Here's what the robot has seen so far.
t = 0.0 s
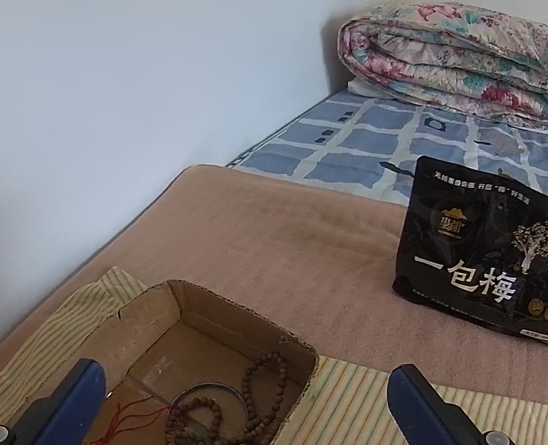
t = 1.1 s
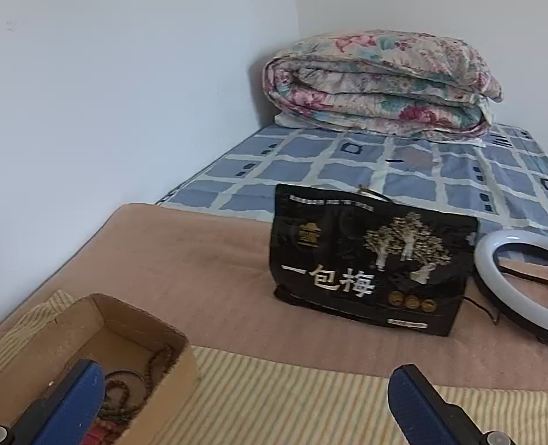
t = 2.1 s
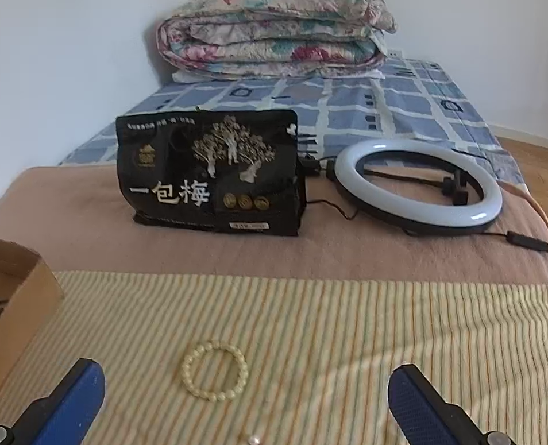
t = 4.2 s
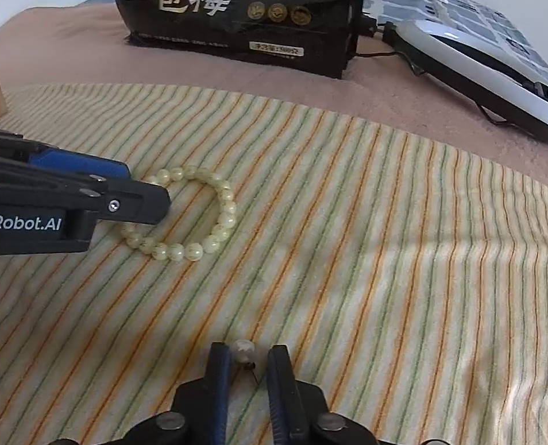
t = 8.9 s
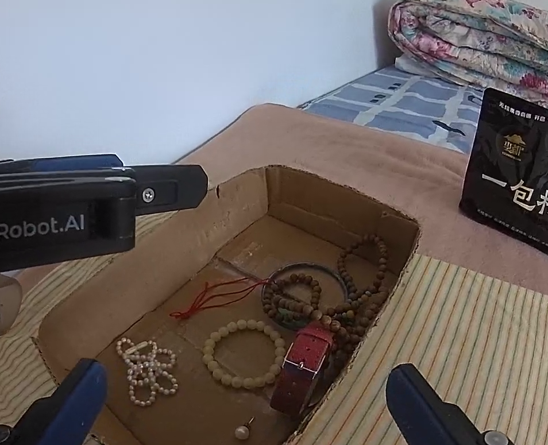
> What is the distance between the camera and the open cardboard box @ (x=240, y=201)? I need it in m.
0.339
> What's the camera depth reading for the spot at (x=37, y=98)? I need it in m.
0.317
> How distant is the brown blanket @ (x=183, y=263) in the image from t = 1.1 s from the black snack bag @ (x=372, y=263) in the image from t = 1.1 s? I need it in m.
0.293
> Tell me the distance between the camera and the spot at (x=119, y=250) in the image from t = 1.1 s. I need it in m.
0.575
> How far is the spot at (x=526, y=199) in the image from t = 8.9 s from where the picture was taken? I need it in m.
0.319
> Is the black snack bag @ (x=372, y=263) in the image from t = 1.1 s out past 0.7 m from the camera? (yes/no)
no
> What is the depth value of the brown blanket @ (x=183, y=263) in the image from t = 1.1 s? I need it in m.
0.536
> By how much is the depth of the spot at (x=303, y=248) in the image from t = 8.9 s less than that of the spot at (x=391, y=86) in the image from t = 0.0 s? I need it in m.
0.628
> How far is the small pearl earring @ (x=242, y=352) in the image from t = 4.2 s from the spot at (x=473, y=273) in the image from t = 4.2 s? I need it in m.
0.116
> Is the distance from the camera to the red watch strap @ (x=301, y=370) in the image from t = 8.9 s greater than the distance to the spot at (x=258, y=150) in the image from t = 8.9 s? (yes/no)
no
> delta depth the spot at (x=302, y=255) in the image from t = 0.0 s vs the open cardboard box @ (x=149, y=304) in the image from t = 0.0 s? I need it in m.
0.124
